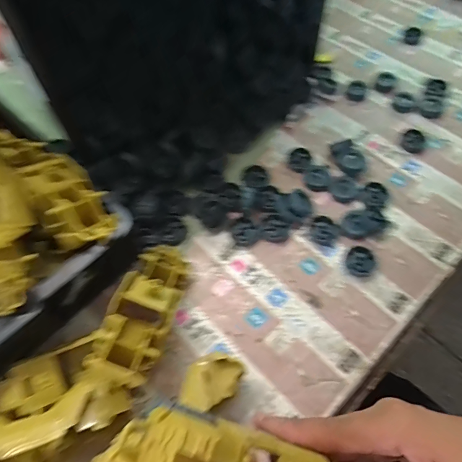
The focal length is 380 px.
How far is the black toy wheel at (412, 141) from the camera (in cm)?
53.7
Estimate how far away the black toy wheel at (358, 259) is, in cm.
46.8
